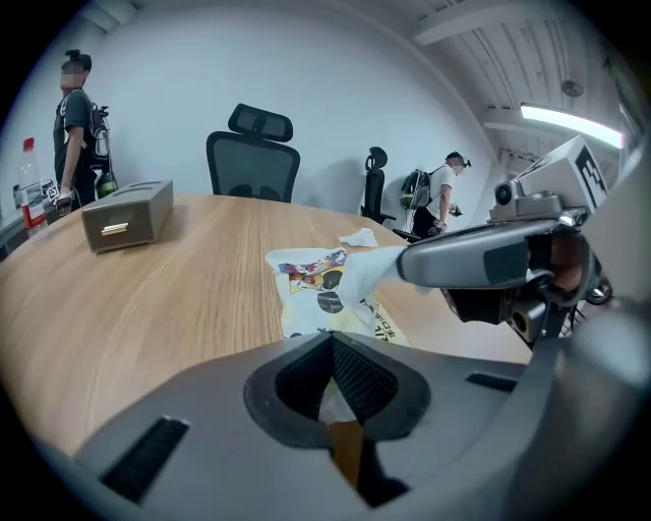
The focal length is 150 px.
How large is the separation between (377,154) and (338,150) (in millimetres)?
367

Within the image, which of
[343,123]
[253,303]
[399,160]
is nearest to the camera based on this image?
[253,303]

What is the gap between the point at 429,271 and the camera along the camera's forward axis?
74 millimetres

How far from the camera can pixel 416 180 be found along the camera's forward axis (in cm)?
133.7

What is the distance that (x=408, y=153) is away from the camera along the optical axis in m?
1.40

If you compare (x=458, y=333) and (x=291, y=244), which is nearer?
(x=458, y=333)

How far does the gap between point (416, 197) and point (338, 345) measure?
1688mm

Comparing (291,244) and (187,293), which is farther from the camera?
(291,244)

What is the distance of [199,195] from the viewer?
41.6 centimetres

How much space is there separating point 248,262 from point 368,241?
0.901ft

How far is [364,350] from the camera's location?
7.7cm

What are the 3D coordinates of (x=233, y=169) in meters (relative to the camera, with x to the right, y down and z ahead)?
(-0.476, -0.445, 0.636)

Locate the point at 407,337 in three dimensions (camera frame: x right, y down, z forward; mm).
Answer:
(88, 88, 149)

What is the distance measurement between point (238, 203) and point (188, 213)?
0.571 feet

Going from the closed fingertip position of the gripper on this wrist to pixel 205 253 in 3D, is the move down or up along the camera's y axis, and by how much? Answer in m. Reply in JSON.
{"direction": "up", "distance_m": 0.059}

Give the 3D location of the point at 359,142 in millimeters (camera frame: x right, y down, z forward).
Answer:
(289, -1069, 1217)

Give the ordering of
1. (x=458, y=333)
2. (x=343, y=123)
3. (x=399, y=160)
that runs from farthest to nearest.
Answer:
(x=399, y=160) > (x=343, y=123) > (x=458, y=333)

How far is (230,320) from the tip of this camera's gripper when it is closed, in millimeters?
95

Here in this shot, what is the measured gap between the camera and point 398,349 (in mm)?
76

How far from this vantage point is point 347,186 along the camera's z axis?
141.1 cm

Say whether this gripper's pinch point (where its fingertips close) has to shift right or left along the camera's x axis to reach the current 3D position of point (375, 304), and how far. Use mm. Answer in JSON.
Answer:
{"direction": "right", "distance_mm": 36}

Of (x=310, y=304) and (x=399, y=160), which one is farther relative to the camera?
(x=399, y=160)

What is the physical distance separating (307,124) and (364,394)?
59.34 inches

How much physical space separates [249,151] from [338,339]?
36.66 inches

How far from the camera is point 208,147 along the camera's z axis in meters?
0.51

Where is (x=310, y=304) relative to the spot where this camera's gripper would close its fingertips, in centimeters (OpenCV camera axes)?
(-2.2, -1.6, 0.9)

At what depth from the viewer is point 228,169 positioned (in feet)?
2.03
